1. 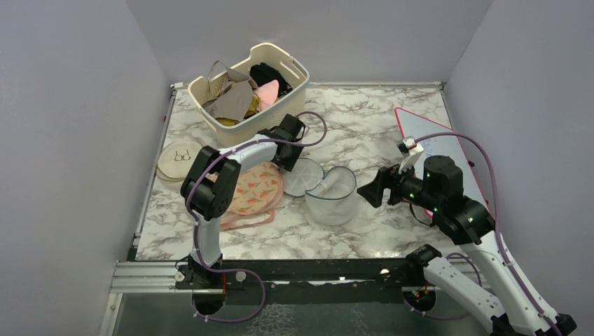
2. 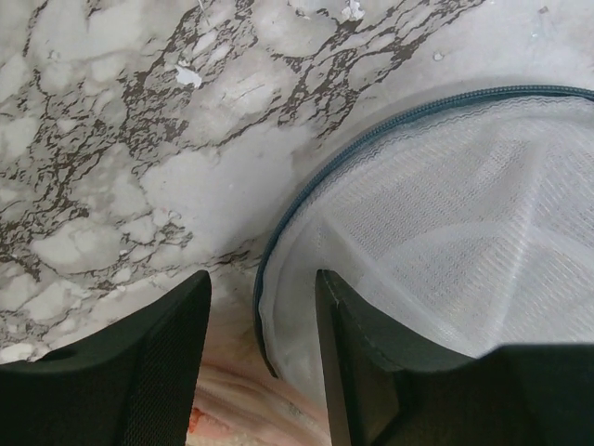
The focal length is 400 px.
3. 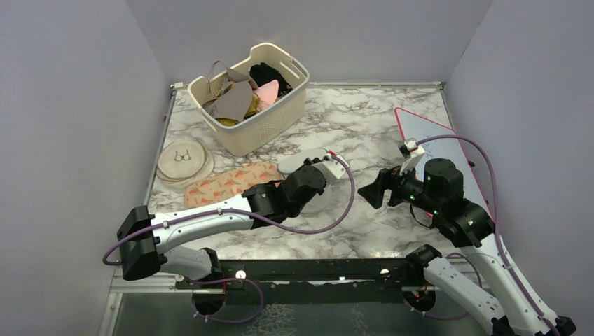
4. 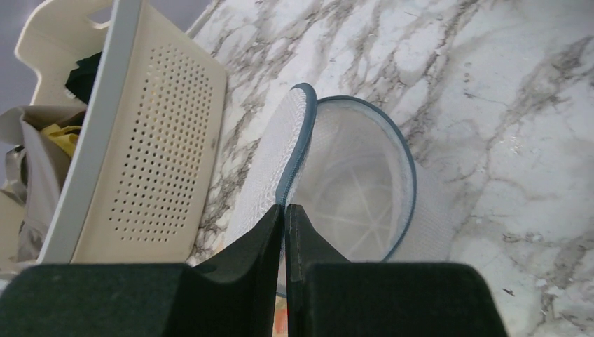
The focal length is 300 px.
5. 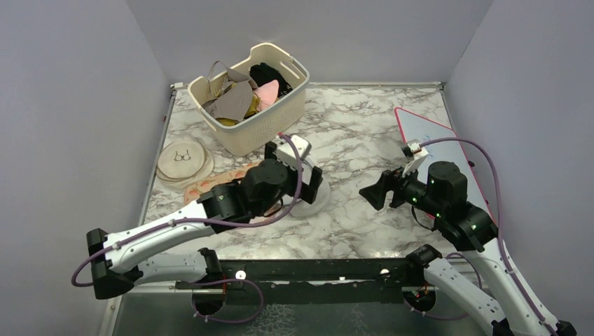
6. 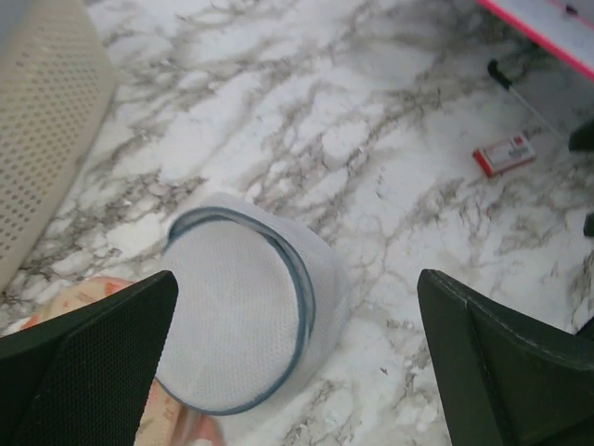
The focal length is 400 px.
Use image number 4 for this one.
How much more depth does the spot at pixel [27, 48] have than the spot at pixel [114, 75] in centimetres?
The depth gap between the spot at pixel [114, 75] and the farther spot at pixel [27, 48] is 13.9 centimetres.
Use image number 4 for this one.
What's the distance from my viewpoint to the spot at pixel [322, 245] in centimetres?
The range from the camera to the spot at pixel [322, 245] is 9.1 centimetres.
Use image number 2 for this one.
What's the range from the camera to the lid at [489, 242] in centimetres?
Relative to the camera, the lid at [489, 242] sits at a depth of 13.9 centimetres.
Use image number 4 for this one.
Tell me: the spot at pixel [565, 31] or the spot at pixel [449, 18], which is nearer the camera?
In the comparison between the spot at pixel [565, 31] and the spot at pixel [449, 18], the closer to the camera is the spot at pixel [565, 31].
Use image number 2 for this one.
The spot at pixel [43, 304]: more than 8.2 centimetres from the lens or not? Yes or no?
Yes
